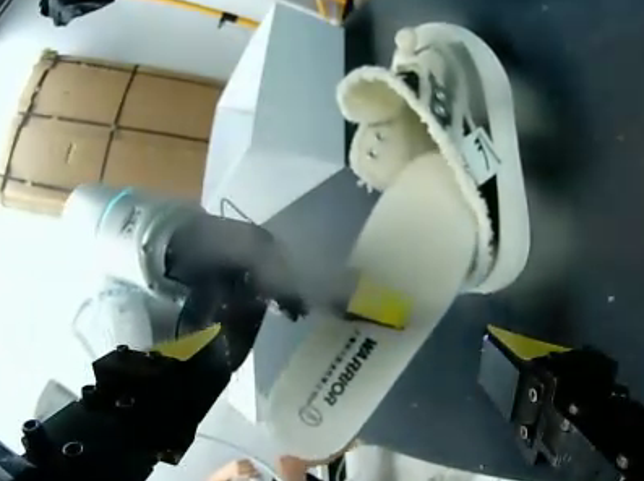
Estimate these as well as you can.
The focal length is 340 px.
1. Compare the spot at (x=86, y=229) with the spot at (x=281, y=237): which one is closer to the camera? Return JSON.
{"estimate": "spot at (x=86, y=229)"}
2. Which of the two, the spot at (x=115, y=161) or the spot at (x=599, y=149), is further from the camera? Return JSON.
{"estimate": "spot at (x=115, y=161)"}
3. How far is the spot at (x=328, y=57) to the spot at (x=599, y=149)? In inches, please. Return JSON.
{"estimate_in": 17.8}
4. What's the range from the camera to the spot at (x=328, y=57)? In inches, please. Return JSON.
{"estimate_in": 20.1}
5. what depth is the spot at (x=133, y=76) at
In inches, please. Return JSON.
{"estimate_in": 56.0}
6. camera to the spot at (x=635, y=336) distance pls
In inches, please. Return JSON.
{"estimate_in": 5.6}
